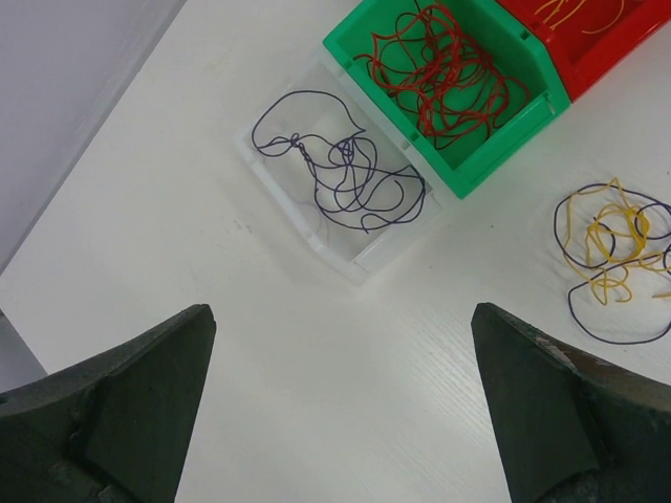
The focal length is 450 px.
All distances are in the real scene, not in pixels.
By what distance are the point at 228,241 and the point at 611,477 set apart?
0.476 meters

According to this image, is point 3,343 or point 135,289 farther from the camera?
point 3,343

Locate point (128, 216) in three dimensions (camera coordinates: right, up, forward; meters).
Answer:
(-0.255, 0.043, 0.565)

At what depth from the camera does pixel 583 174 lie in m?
0.393

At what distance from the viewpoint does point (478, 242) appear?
1.381 feet

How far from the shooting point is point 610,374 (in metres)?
0.084

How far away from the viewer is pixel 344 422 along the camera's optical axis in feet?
1.501

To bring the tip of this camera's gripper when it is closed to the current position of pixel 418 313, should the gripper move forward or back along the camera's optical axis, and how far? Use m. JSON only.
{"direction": "forward", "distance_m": 0.288}

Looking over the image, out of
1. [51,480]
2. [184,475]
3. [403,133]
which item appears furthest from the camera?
[184,475]

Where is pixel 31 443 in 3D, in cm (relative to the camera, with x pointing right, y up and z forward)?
(-4.2, -2.7, 6.4)

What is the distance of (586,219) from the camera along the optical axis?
39.0 centimetres

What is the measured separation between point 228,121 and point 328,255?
0.746ft

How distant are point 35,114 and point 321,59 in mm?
367

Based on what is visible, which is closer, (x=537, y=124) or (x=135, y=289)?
(x=537, y=124)

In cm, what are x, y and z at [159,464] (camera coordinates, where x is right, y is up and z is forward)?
(-4.1, -5.0, 10.6)

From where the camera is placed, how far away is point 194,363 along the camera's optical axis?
12.9cm

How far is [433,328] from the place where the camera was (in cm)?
43.2

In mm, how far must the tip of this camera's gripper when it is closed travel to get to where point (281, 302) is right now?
345

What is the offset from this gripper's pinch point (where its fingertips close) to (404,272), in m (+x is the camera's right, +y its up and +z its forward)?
(0.065, -0.002, 0.295)

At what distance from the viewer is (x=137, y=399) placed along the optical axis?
95 mm

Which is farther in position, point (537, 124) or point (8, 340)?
point (8, 340)

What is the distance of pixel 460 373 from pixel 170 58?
0.491 m

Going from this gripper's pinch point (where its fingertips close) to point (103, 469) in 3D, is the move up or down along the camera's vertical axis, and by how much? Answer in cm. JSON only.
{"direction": "down", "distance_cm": 2.0}

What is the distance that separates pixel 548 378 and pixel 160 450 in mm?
88

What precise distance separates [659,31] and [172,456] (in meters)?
0.478

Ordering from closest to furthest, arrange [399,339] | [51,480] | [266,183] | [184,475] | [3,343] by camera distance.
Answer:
[51,480] → [266,183] → [399,339] → [184,475] → [3,343]

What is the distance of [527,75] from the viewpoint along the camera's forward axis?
1.229ft
